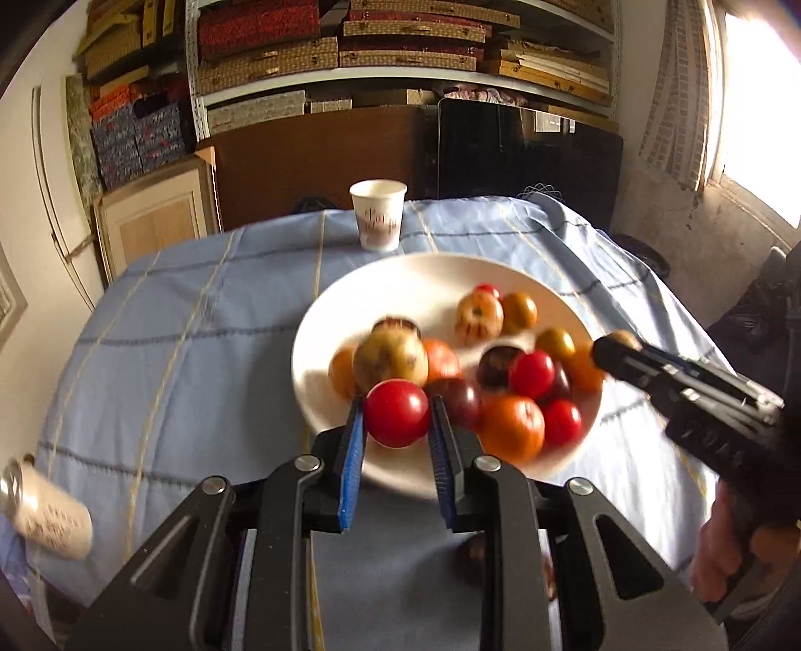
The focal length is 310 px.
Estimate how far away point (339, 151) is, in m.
1.01
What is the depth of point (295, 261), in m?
0.39
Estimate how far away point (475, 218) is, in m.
0.48
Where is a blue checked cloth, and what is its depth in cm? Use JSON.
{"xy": [173, 392], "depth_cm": 23.3}
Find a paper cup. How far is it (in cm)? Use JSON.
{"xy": [376, 200], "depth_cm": 34.8}
